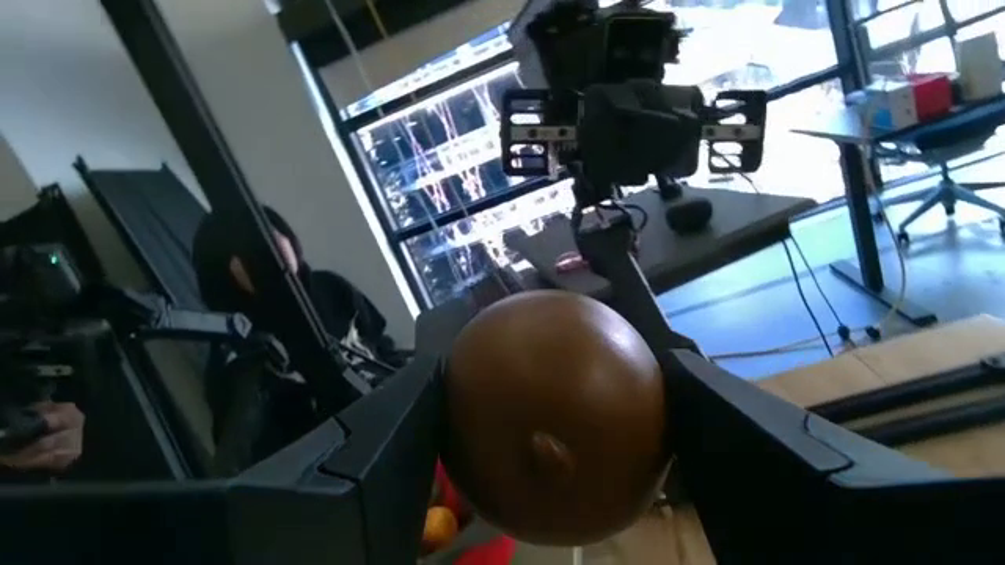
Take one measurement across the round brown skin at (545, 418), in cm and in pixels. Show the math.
Real span ≈ 4.0 cm
Endpoints: (449, 418), (665, 418)
Span in pixels = 665 - 449 = 216 px
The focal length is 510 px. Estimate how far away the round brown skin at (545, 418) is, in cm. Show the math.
Depth = focal length × real span / span in pixels = 510 × 4.0 / 216 = 9.4 cm
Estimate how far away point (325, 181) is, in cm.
327.8
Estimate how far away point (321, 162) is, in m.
3.247
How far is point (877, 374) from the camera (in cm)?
61.8
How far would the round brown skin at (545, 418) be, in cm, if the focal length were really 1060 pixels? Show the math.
Depth = focal length × real span / span in pixels = 1060 × 4.0 / 216 = 19.6 cm
